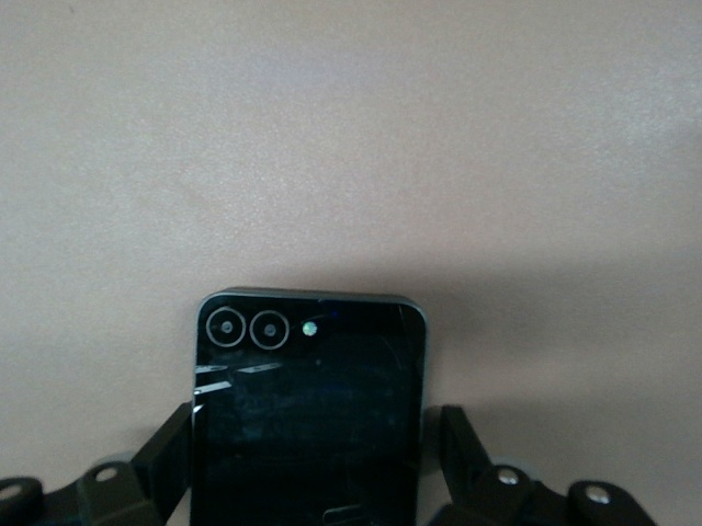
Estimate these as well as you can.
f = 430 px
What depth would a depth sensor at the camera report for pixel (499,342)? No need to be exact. 145 millimeters.
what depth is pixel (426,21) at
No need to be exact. 140 millimeters.
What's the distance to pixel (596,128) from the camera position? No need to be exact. 142 millimeters.
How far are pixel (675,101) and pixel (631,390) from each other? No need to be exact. 99 millimeters.
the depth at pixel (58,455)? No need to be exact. 146 millimeters.
